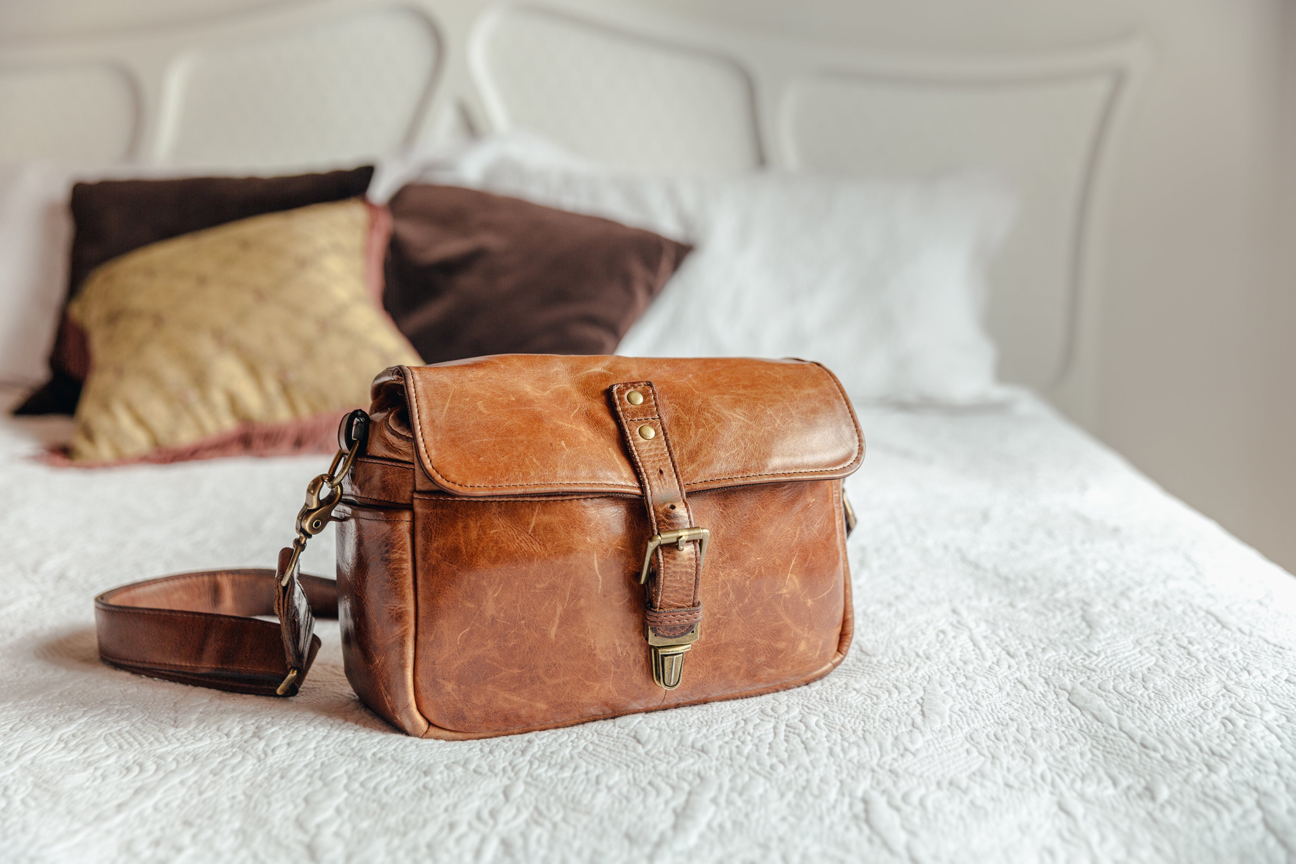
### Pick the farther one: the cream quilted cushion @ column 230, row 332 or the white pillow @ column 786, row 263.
The white pillow sits farther back.

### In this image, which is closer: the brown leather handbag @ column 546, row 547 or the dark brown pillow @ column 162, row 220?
The brown leather handbag, by the look of it.

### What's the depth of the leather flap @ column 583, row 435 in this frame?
Somewhere near 21.3 inches.

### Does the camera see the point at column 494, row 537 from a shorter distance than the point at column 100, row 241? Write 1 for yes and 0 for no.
1

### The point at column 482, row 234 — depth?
The camera is 43.7 inches from the point at column 482, row 234.

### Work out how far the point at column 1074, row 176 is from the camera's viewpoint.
About 60.8 inches.

